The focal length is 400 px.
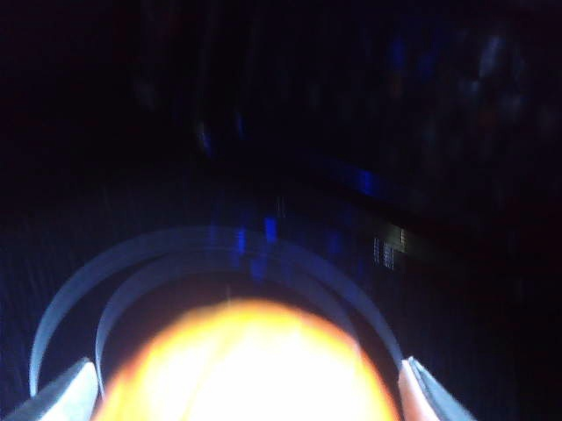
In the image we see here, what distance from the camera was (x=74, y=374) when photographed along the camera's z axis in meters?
0.086

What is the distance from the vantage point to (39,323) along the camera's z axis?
162 mm
